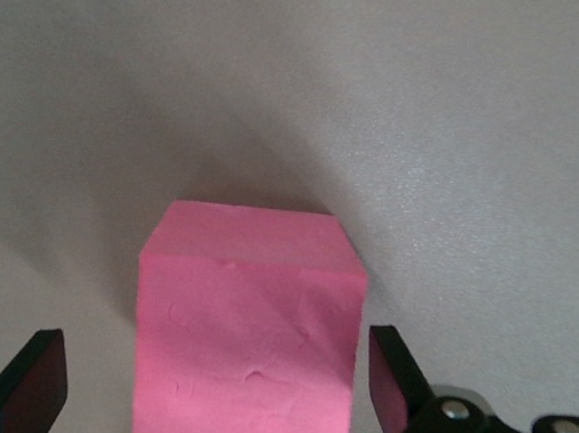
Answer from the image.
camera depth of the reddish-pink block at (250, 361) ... 132 millimetres
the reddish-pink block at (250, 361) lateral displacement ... right: 10 millimetres
